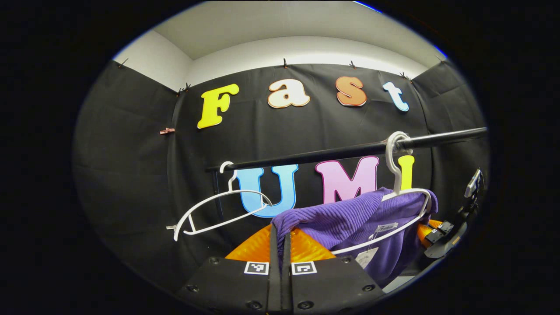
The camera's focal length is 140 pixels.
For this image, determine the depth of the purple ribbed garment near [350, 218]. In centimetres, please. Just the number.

12.3

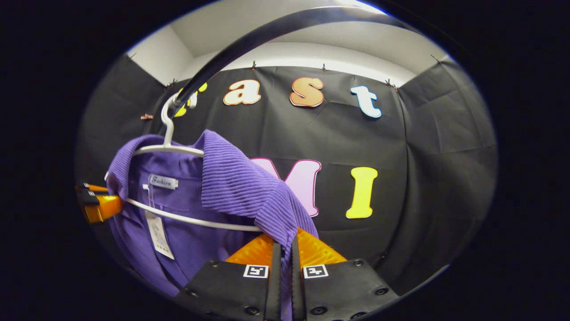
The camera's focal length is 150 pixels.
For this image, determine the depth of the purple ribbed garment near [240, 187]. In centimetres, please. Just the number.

11.9

